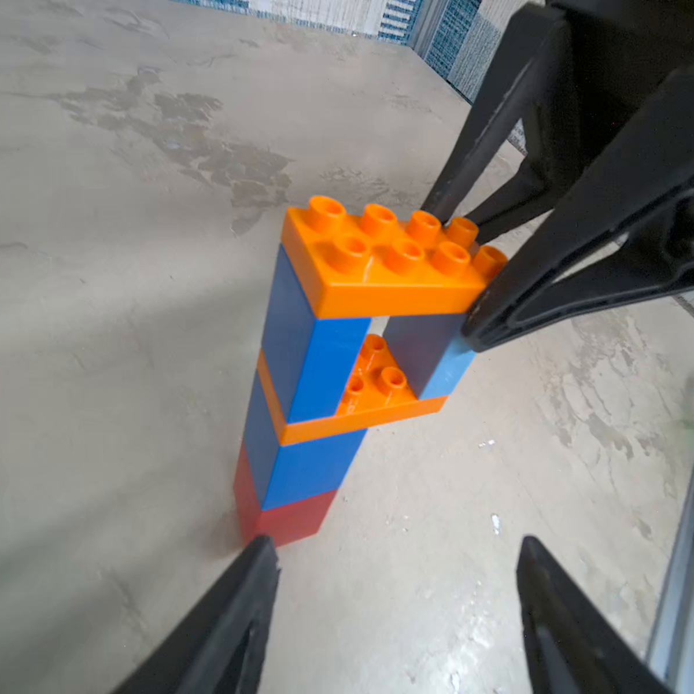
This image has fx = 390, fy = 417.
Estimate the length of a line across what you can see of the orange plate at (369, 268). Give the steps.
Actual span ~ 5.4 cm
Edges: (287, 252), (488, 283)
Span in the image = sqrt((488 - 287)**2 + (283 - 252)**2) = 203 px
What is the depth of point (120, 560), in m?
0.155
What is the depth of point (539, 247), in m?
0.100
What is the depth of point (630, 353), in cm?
42.8
